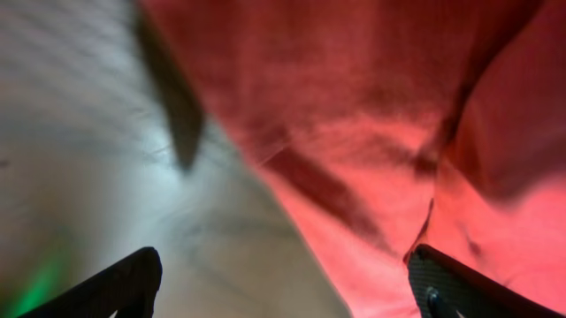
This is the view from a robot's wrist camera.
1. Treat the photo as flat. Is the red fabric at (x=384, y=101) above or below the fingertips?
above
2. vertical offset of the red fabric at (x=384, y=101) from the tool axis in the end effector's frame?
up by 4.7 cm
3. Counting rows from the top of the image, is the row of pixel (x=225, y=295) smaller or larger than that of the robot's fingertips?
larger
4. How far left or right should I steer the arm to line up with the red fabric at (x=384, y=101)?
right by 3.5 cm
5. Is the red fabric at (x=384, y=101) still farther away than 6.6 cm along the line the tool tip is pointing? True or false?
false
